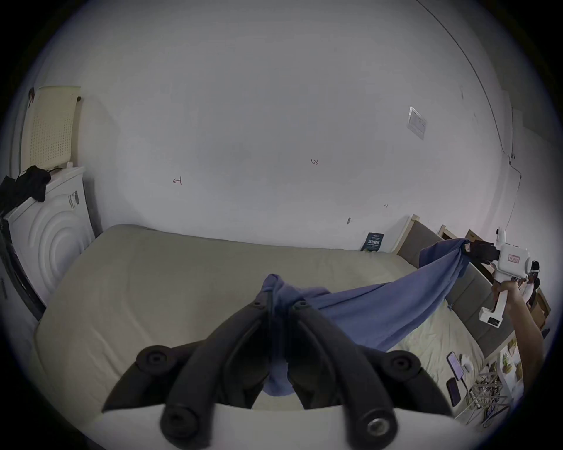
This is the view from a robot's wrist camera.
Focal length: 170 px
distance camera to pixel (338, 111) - 65.4 centimetres.
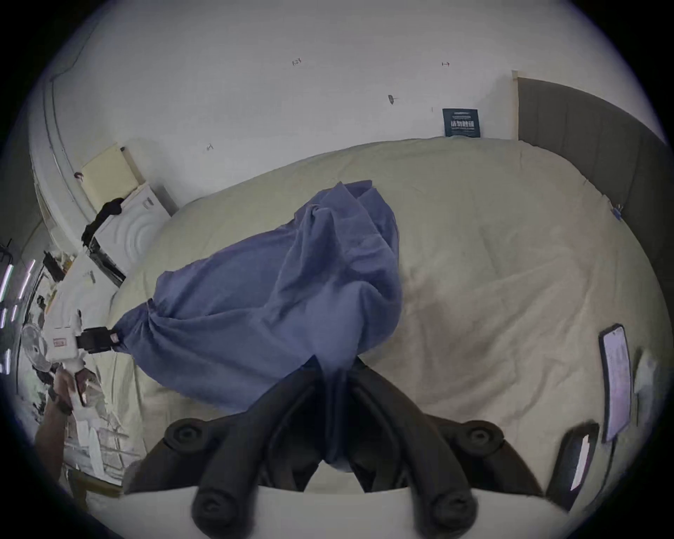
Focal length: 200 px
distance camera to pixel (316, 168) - 64.0 centimetres.
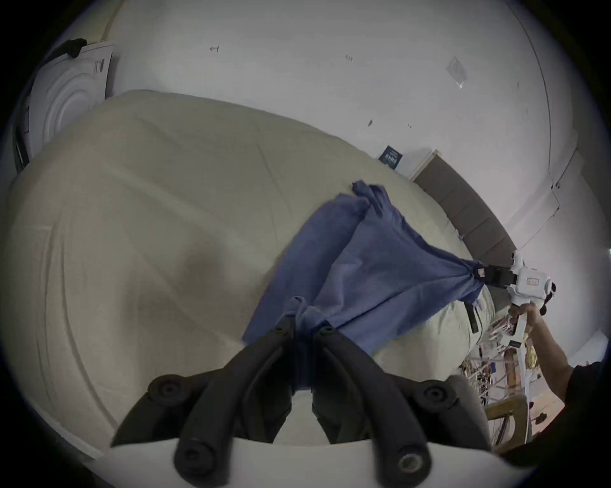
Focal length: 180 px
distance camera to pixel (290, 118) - 76.9 centimetres.
